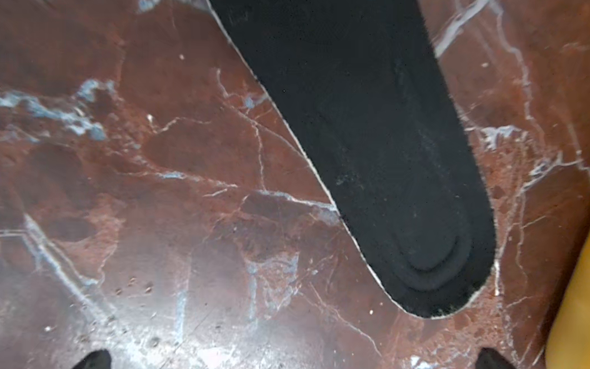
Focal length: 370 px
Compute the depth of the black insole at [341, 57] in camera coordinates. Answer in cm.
Approx. 14.3 centimetres.

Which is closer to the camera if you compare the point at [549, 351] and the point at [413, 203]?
The point at [413, 203].

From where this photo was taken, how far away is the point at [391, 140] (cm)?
Approx. 15.9 centimetres.

